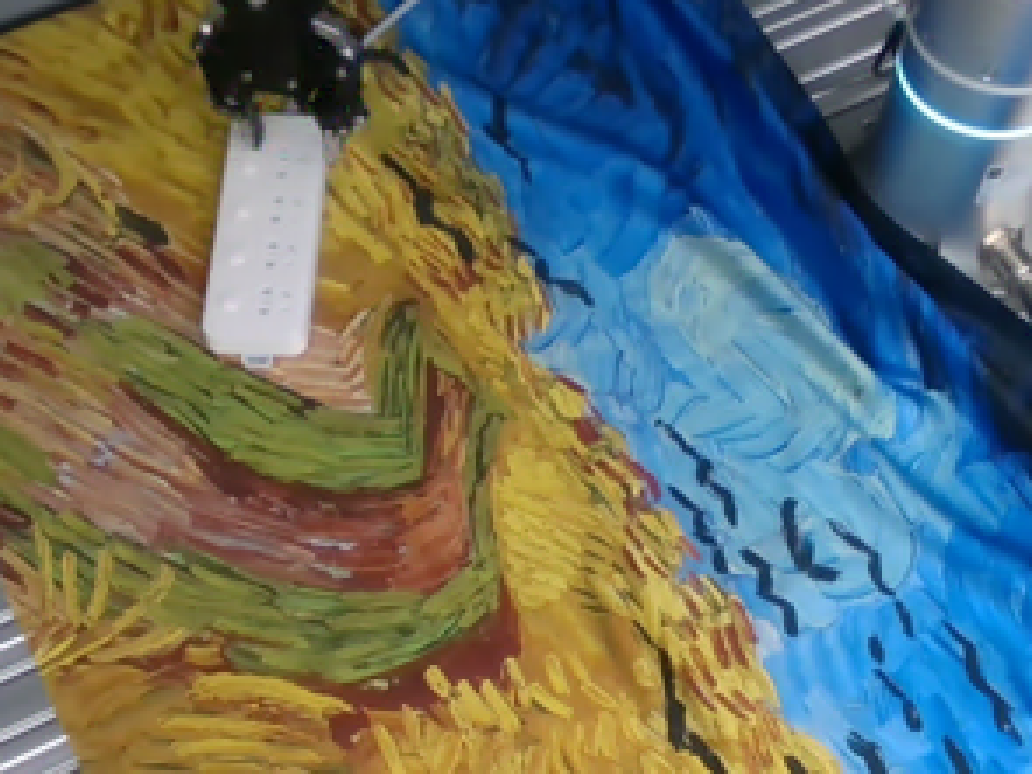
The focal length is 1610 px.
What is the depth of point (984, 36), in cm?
101.2
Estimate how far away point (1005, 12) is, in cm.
99.0
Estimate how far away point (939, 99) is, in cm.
107.6
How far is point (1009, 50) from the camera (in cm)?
101.5
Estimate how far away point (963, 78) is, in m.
1.048
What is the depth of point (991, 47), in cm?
101.6
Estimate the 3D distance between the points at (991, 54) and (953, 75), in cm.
3.5
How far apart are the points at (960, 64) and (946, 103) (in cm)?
3.7
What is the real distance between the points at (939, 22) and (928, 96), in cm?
6.0
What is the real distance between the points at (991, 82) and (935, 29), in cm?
4.9
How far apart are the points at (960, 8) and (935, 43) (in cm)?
4.0
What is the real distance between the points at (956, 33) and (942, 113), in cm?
6.9
